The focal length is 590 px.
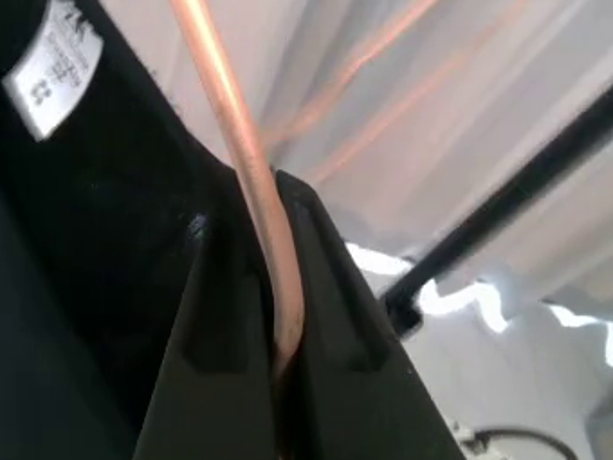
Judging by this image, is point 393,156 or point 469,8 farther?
point 393,156

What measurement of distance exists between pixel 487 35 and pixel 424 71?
0.13 m

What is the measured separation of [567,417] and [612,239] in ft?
1.51

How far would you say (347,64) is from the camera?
1.05m

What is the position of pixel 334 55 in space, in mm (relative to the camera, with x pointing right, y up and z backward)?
(45, 310, -1045)

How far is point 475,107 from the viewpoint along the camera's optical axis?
3.722ft

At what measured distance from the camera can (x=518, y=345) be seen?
158.3 centimetres

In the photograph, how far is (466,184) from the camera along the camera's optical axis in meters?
1.31

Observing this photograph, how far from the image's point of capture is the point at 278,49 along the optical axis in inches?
41.12

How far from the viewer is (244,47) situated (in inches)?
43.18

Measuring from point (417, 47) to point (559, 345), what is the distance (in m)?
0.98

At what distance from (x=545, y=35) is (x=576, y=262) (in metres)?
0.62

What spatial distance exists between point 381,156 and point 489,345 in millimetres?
600

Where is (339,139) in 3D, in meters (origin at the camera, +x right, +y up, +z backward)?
(0.062, 0.184, -1.209)

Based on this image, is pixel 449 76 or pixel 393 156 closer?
pixel 449 76

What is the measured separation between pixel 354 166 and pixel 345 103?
201 millimetres

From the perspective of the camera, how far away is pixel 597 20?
976 mm

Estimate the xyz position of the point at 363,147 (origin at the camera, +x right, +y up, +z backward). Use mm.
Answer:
(111, 172, -1238)

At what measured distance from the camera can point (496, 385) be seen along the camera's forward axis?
1.49 metres

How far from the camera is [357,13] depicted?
97.7 cm

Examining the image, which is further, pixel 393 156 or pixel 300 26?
pixel 393 156
